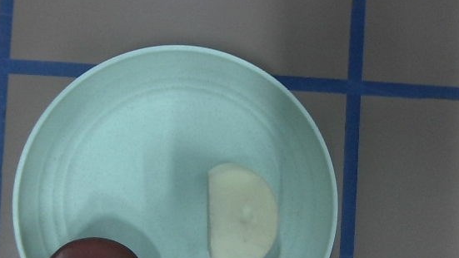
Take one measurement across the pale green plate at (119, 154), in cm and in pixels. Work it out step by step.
Real size ≈ 19.7 cm
Edges: (13, 193), (336, 193)
Apparent size = 336 − 13 = 323 px
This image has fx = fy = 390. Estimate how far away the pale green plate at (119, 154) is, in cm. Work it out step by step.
Depth = focal length × real size / apparent size = 390 × 19.7 / 323 = 23.8 cm
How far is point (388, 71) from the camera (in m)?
0.27
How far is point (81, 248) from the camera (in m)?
0.22
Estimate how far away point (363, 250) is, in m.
0.27
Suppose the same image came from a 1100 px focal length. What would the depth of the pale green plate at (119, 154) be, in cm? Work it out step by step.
Depth = focal length × real size / apparent size = 1100 × 19.7 / 323 = 67.1 cm
